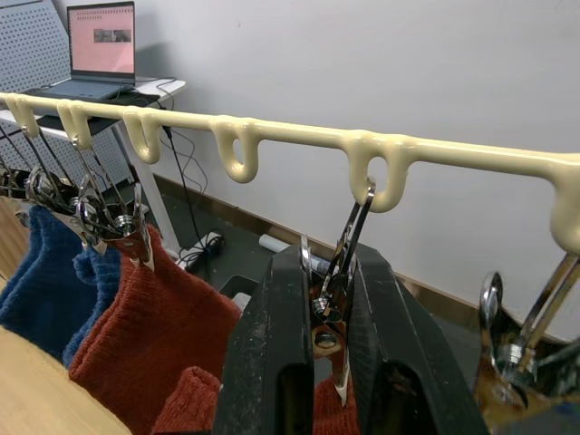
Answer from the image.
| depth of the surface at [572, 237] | 7.4 centimetres |
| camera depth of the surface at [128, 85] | 96.8 centimetres |
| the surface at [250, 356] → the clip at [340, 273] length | 3.3 centimetres |
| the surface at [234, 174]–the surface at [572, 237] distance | 8.8 centimetres |
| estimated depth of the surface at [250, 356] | 6.2 centimetres |
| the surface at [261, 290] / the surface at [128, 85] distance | 105.9 centimetres |
